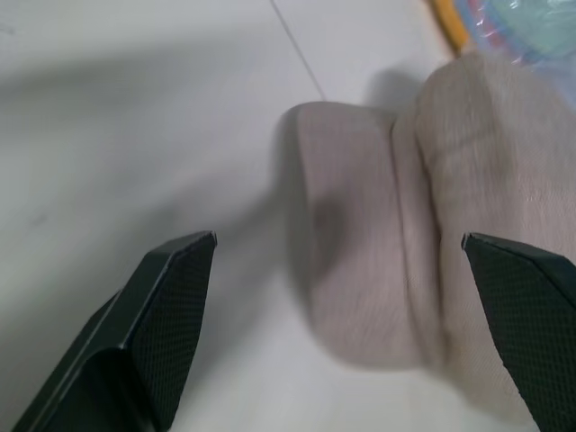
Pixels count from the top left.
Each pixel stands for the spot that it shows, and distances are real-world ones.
range the point at (84, 365) to the point at (260, 338) - 0.091 m
camera range to the point at (71, 202) - 0.116 m
more remote of the point at (85, 237) and the point at (211, 185) - the point at (211, 185)
viewer distance to the point at (347, 181) - 0.172 m
the point at (260, 338) range from camera - 0.139 m
the point at (84, 365) depth estimate - 0.054 m
dist the point at (347, 181) to the point at (85, 237) - 0.114 m
